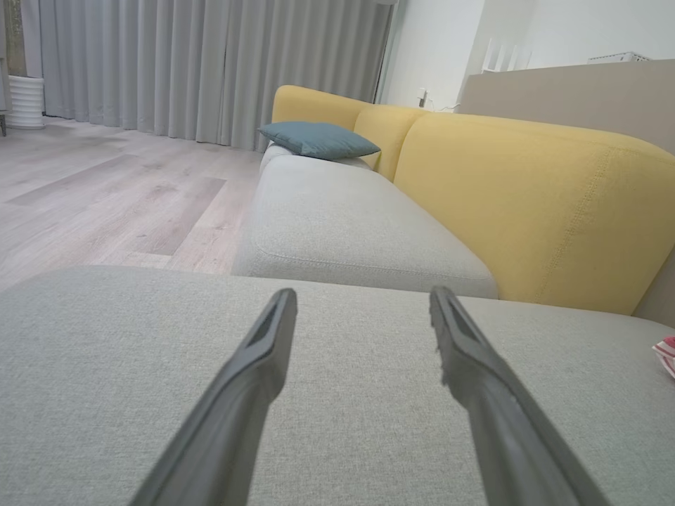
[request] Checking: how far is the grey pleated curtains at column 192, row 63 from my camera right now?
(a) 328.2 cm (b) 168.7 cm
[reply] a
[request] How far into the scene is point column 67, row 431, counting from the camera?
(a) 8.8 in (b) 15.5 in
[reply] a
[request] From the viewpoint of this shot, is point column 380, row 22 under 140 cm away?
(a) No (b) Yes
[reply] a
